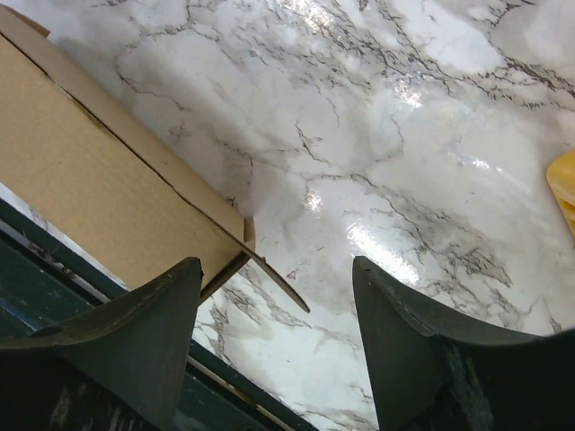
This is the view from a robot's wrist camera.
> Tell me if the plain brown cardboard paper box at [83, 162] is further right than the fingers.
nope
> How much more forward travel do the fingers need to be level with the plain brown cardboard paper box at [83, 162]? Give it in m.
Roughly 0.037 metres.
